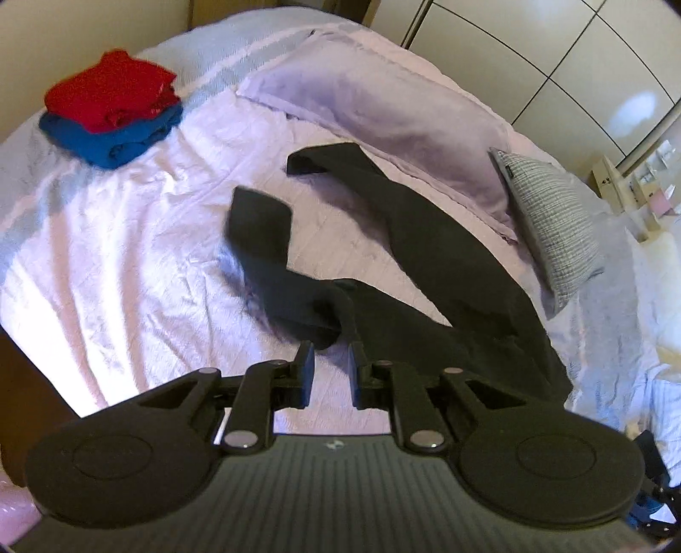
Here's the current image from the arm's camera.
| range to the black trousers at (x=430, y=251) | 59.4 cm |
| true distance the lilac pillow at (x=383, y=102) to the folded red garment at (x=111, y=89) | 57.6 cm |
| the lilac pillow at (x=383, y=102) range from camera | 65.0 cm |
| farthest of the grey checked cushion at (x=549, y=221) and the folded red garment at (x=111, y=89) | the grey checked cushion |
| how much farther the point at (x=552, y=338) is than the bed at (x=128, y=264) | 20.9 cm |
